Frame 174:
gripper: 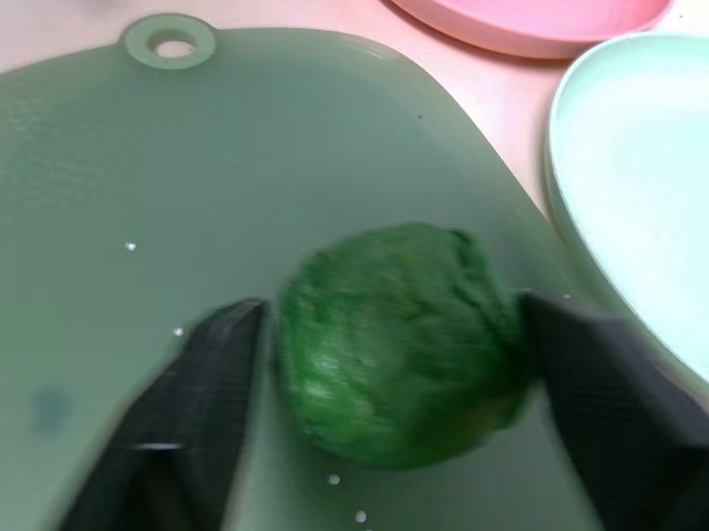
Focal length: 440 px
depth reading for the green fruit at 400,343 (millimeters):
93
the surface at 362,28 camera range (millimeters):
211
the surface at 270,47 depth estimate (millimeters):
192
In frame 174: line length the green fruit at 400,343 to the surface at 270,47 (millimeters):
157
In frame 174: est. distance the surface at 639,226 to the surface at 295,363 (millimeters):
163
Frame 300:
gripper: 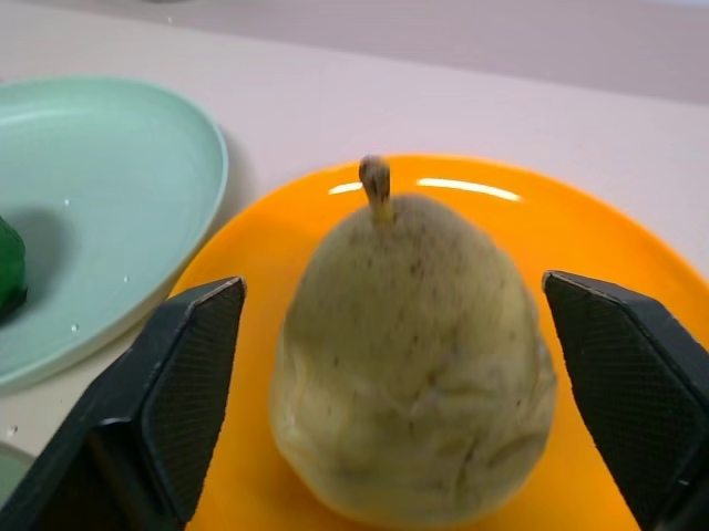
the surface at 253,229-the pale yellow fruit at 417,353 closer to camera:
pale yellow fruit at 417,353
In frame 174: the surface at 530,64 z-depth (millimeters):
220
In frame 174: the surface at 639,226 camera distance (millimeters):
181
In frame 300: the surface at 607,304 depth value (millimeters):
77
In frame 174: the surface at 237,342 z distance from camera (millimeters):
82
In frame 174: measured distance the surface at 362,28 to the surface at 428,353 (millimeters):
179
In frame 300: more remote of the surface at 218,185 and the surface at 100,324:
surface at 218,185
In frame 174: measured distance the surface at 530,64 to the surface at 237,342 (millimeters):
213
